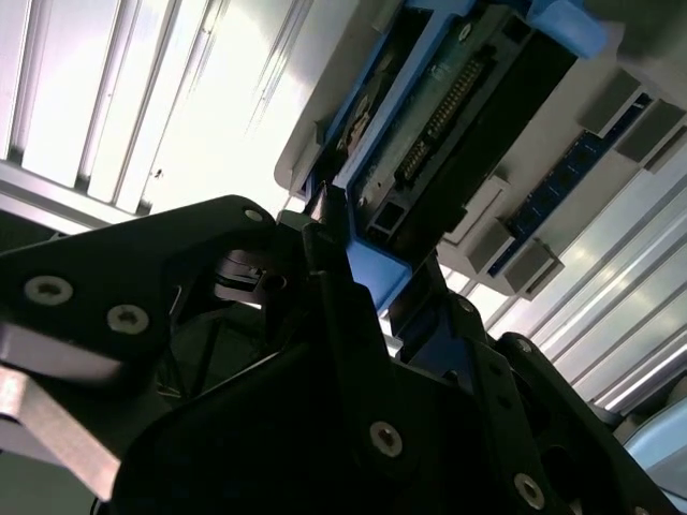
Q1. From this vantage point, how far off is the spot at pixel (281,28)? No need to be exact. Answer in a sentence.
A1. The spot at pixel (281,28) lies at roughly 23 cm from the camera.

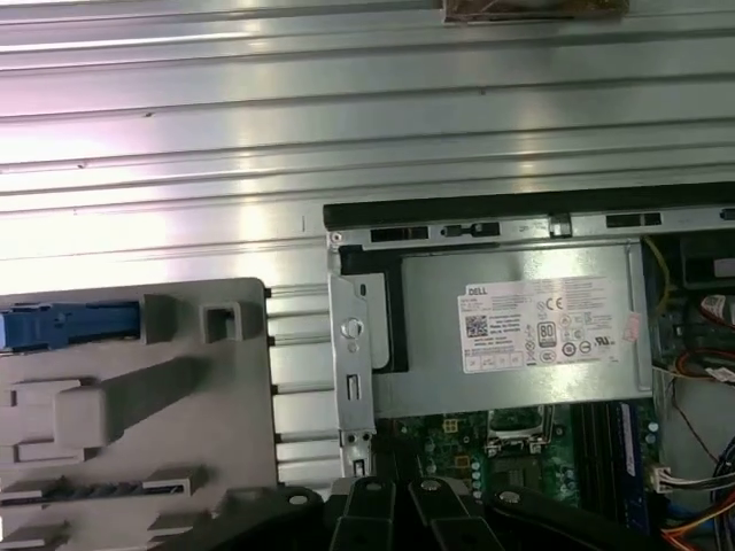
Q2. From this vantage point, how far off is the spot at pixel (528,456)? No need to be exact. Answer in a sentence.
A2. The spot at pixel (528,456) lies at roughly 36 cm from the camera.

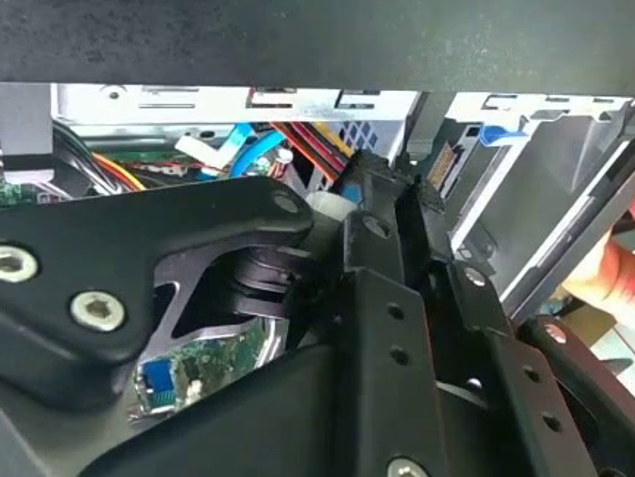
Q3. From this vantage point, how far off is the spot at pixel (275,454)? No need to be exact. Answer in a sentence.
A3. The spot at pixel (275,454) lies at roughly 7 cm from the camera.

